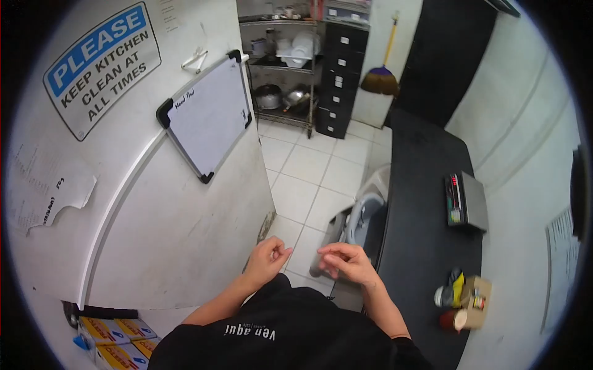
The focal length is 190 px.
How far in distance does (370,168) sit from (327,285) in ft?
4.151

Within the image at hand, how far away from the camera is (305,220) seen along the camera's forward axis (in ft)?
5.372

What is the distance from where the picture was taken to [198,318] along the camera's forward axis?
0.287 m

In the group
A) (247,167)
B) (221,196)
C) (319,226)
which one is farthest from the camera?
(319,226)

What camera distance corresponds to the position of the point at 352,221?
841 millimetres

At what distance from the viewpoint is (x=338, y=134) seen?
204.9cm

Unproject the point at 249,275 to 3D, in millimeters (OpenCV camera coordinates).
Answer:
(-95, 170, 357)

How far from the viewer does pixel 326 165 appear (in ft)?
6.256

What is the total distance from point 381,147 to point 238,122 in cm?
194.3

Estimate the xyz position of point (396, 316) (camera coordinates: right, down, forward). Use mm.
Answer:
(226, 278, 317)

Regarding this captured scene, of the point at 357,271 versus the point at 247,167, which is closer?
the point at 357,271

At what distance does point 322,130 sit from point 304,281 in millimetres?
1592

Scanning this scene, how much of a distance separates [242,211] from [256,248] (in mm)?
612

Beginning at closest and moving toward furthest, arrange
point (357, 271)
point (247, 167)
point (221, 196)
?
point (357, 271)
point (221, 196)
point (247, 167)

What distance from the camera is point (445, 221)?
765 millimetres

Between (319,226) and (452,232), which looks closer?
(452,232)

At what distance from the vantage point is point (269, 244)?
37.0cm

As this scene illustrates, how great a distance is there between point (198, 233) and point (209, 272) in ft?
0.986

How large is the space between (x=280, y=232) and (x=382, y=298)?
130.8 cm

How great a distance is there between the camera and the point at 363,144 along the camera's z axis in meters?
2.054

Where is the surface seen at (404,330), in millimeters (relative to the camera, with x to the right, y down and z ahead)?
(257, 325, 306)

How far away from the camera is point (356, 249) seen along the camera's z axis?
0.330 meters
